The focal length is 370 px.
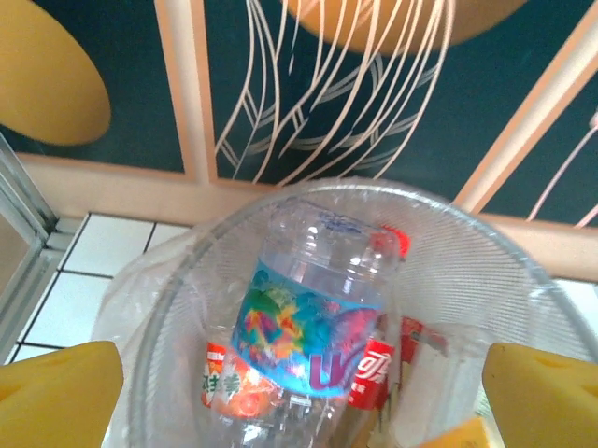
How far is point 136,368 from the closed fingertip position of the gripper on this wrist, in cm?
12.6

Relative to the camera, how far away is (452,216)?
263 mm

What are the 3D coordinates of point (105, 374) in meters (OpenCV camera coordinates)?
(-0.046, 0.036, 0.087)

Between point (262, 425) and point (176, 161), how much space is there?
328mm

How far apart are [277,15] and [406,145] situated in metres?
0.193

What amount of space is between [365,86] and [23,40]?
0.325 metres

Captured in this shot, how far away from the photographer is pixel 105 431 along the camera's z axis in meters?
0.088

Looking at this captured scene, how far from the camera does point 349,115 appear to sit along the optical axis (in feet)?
1.263

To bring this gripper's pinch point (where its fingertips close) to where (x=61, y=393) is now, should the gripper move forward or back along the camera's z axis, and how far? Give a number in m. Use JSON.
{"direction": "back", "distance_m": 0.022}

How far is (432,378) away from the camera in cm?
25.3

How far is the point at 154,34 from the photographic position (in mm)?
330

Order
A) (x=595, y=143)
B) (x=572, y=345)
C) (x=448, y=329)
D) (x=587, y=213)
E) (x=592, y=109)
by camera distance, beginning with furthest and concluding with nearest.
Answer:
(x=587, y=213) > (x=595, y=143) > (x=592, y=109) > (x=448, y=329) > (x=572, y=345)

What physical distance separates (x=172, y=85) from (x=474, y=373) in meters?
0.364

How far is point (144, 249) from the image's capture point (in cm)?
53.2

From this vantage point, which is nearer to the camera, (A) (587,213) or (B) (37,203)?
(A) (587,213)

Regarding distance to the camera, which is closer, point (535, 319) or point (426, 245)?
point (535, 319)

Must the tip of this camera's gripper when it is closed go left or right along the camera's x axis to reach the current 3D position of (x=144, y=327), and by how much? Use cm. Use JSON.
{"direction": "left", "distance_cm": 8.2}

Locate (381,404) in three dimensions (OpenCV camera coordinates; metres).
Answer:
(0.061, 0.129, 0.265)

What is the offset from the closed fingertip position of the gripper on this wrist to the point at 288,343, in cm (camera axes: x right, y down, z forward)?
(-0.6, 2.0, 7.8)

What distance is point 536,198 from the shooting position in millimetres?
464

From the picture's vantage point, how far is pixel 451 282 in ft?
0.925

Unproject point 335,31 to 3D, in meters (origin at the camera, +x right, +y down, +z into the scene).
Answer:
(0.033, -0.168, 0.316)

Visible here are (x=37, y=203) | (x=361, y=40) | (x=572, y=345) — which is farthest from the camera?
(x=37, y=203)

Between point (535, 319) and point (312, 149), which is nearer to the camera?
point (535, 319)

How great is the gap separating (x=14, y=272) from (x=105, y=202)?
154mm

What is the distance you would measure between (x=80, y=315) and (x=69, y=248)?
10.7 centimetres

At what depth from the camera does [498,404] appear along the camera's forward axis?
0.088 metres
